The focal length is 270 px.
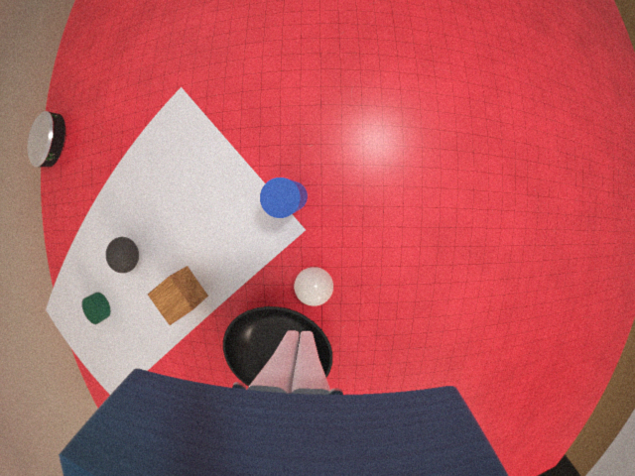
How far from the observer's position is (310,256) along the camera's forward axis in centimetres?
27.1

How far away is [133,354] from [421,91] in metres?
0.502

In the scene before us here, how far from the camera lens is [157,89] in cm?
24.5

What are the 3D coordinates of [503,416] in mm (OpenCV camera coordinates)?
(313, 302, 307)

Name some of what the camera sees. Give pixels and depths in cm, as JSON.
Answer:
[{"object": "cube", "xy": [178, 295], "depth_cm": 24.0}, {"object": "can", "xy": [47, 139], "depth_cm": 22.3}, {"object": "bowl", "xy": [264, 337], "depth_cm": 28.5}, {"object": "ball", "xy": [314, 286], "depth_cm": 23.8}, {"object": "cylinder", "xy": [283, 197], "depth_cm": 19.1}]

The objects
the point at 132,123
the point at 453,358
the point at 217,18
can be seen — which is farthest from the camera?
the point at 453,358

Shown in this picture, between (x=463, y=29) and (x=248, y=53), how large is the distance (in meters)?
0.253

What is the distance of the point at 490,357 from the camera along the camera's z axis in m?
0.286

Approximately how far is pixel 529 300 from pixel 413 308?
0.173 m

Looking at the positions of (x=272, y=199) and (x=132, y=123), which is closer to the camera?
(x=272, y=199)

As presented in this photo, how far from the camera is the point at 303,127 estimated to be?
0.250 m

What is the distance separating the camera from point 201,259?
27.6 centimetres

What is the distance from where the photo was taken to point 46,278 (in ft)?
1.501

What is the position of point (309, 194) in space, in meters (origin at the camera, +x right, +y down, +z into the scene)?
(-0.008, -0.042, 0.261)

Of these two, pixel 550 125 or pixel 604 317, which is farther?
pixel 604 317

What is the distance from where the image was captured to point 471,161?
247 mm

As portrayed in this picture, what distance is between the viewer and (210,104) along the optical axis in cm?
24.8

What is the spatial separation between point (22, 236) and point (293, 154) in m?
0.724
